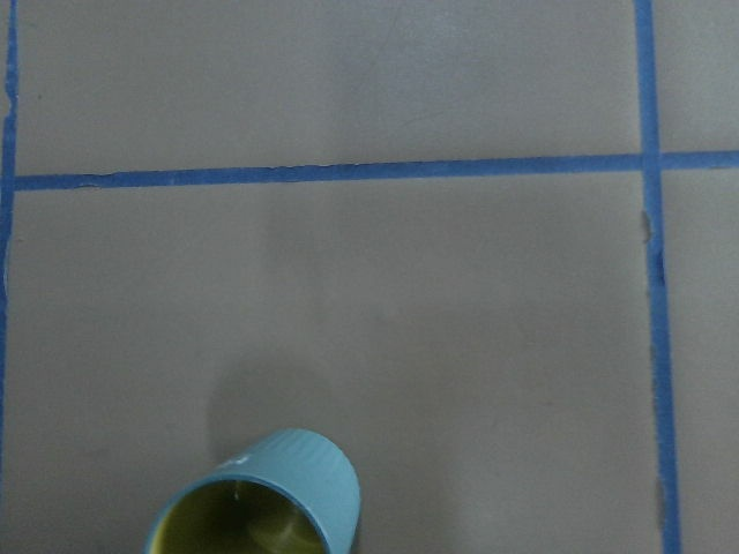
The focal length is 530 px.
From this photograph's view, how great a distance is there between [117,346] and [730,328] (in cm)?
36.7

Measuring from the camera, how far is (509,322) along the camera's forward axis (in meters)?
0.32

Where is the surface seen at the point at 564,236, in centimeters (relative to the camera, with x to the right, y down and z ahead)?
(11.5, -2.3, 31.5)

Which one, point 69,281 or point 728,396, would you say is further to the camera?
point 69,281

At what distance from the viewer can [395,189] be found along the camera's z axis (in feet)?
1.06

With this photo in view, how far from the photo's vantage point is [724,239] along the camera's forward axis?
12.15 inches

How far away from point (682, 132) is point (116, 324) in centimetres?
36.2

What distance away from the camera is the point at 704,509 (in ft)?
1.00

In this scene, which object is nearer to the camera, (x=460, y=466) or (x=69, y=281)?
(x=460, y=466)

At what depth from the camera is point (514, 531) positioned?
0.31 metres

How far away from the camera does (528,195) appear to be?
317 millimetres

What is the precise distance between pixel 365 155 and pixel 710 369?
238 mm

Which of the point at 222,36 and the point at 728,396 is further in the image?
the point at 222,36

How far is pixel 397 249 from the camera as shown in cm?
32.1

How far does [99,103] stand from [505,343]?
29.4 centimetres

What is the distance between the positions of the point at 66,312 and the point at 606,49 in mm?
369

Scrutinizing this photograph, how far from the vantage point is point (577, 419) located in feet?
1.02

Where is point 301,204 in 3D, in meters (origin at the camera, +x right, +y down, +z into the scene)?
(-0.041, -0.043, 0.326)

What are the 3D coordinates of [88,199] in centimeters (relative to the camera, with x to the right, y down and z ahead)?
(-17.8, -4.8, 33.7)

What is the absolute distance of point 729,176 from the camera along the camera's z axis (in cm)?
31.0

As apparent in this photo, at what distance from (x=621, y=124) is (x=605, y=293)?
0.331ft
